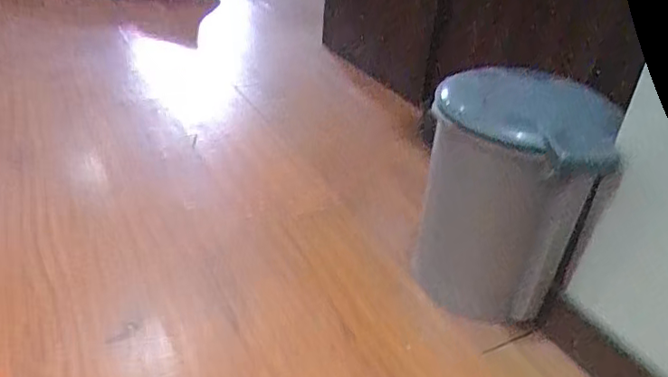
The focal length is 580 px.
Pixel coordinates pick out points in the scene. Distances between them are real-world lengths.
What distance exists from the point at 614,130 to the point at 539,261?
0.647ft

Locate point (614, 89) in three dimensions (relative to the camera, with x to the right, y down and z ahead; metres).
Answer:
(0.335, -0.119, 0.695)

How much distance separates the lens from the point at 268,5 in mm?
1586

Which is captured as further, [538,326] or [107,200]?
[107,200]

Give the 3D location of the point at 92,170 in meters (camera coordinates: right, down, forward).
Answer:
(-0.513, -0.038, 1.234)

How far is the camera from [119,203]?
1225mm

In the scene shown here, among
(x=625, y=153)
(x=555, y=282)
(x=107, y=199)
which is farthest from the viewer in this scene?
(x=107, y=199)

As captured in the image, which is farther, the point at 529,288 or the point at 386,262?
the point at 386,262

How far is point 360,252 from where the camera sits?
976 millimetres

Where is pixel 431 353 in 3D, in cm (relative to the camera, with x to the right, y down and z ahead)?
(13.5, 22.9, 80.3)

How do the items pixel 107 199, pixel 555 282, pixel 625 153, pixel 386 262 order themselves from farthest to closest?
pixel 107 199 > pixel 386 262 > pixel 555 282 > pixel 625 153

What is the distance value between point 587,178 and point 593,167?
0.65 inches

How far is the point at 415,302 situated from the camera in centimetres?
87.8

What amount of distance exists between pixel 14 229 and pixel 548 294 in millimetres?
941

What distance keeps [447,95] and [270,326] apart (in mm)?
475

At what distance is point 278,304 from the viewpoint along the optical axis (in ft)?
3.360

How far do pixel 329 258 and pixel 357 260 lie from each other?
0.202 ft

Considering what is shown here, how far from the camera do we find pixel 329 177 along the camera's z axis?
47.42 inches

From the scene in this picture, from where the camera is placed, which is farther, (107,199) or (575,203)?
(107,199)

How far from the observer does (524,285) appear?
815mm

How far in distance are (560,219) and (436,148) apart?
0.718 ft

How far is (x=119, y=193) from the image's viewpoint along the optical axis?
1226 mm

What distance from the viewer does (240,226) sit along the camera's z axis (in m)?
1.233
